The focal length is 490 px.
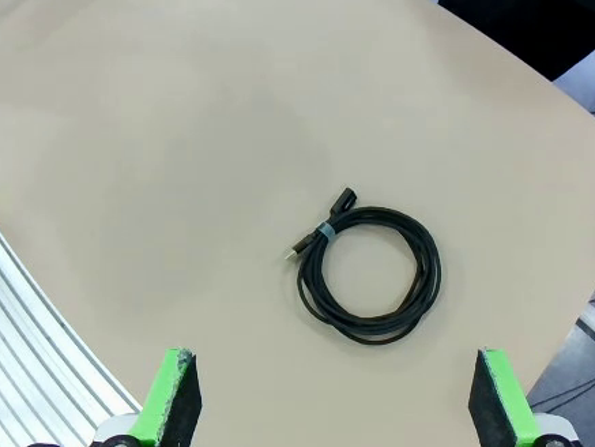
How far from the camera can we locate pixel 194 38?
59.7 centimetres

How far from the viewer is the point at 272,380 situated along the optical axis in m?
0.45

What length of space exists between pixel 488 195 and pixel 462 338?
0.521 ft

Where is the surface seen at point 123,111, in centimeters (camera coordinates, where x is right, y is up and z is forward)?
(-21.1, 13.6, 56.3)

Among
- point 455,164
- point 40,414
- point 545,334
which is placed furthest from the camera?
point 40,414

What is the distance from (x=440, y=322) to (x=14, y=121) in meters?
0.58

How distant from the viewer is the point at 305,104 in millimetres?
554

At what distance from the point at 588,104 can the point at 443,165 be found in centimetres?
143.2

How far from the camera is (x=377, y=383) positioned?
1.465 feet

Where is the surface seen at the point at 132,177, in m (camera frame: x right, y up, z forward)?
(-0.185, 0.052, 0.531)

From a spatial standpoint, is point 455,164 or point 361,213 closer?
point 361,213

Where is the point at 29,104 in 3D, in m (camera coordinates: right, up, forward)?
(-0.358, 0.160, 0.578)

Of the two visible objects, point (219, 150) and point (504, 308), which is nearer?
point (504, 308)

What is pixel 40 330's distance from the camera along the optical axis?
2.041 feet

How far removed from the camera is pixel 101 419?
1.899ft

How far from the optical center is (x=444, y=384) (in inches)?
17.43

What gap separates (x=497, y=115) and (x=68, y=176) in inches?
20.08

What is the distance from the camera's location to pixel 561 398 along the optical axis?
1.20m

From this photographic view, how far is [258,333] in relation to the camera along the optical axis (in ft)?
1.54

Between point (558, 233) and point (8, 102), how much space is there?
0.71 m

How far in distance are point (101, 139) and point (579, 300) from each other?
571 mm

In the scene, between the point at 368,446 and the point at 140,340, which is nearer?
the point at 368,446

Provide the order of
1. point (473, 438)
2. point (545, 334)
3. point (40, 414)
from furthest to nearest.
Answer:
1. point (40, 414)
2. point (545, 334)
3. point (473, 438)
